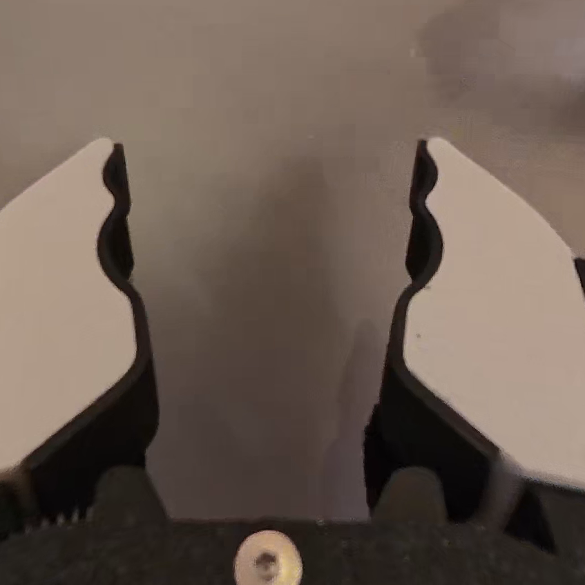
So how far away from us is point (449, 407) in this picture?
approx. 7.1 cm
Point (378, 255) and point (94, 210): which is further from the camera?
point (378, 255)
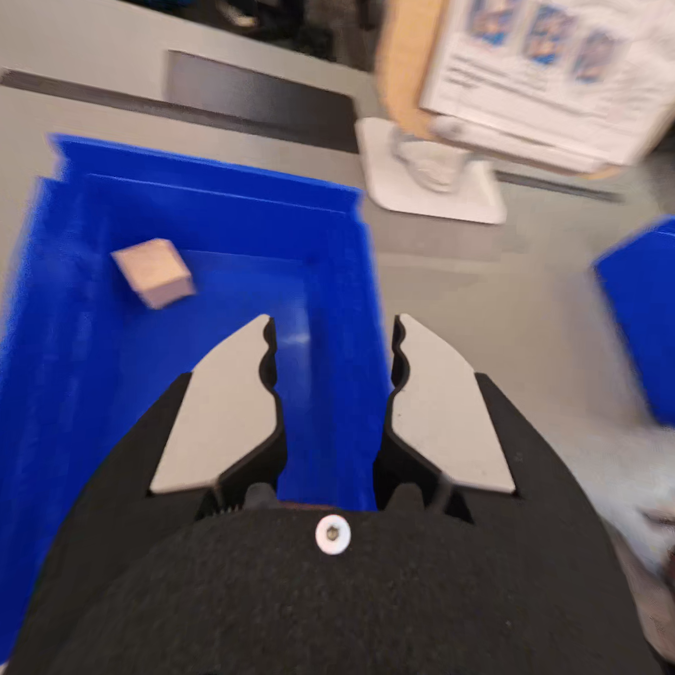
So how far away from us is the blue bin at (219, 204) in this picture?
approx. 24.0 cm
Point (137, 376) and point (622, 306): which is further from the camera?
point (622, 306)
